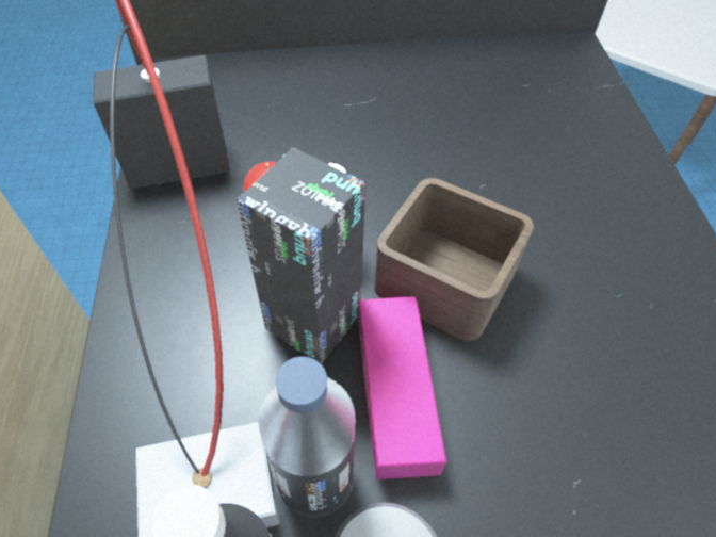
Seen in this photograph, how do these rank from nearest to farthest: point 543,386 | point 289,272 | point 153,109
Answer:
point 289,272 → point 543,386 → point 153,109

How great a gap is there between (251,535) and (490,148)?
559mm

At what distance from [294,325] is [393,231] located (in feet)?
0.431

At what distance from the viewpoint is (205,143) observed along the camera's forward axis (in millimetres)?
657

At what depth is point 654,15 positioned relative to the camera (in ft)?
5.480

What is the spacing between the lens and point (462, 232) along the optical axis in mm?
622

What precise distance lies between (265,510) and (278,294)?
17.3 cm

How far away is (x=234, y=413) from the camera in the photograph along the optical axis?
20.57 inches

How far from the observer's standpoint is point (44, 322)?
3.834 feet

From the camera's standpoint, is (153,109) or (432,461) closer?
(432,461)

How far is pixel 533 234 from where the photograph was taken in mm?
653

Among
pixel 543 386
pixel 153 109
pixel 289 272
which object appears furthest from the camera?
pixel 153 109

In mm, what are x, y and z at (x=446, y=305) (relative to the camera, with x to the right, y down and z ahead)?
(82, 34, 544)

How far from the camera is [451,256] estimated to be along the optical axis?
62.9cm

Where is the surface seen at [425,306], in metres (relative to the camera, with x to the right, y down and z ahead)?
(0.065, 0.037, 0.565)

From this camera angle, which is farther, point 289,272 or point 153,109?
point 153,109

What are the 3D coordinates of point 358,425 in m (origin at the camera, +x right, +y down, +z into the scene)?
(0.000, 0.141, 0.520)

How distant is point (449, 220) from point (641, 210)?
0.759 feet

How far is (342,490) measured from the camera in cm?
44.3

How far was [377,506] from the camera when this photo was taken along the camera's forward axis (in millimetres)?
447

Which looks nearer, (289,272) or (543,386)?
(289,272)

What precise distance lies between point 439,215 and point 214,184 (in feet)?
0.894

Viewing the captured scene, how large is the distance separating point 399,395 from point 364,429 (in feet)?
0.162
